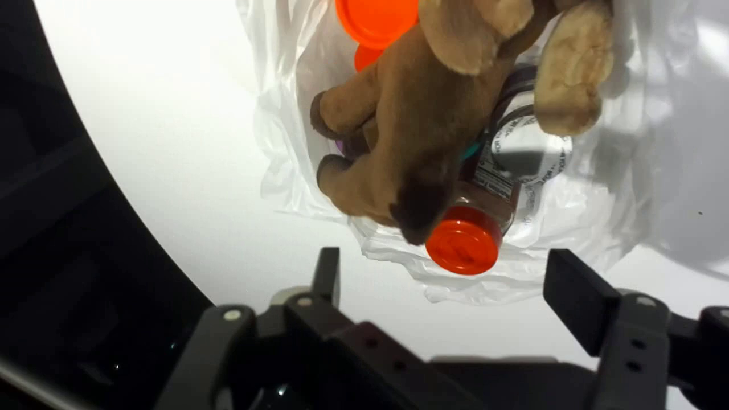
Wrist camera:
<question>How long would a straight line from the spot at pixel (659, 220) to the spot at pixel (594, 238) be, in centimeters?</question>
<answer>Just about 6.2 centimeters.</answer>
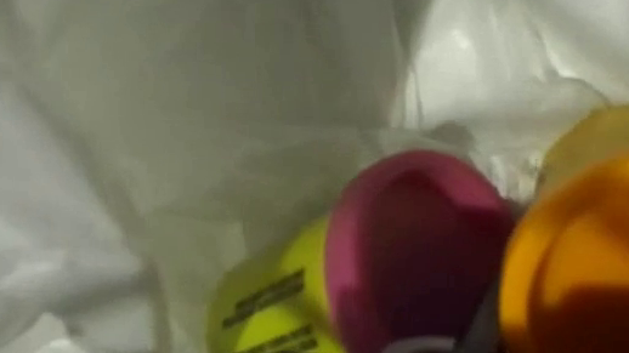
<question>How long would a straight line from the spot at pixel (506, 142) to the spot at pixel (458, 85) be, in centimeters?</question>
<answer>Just about 1.7 centimeters.</answer>
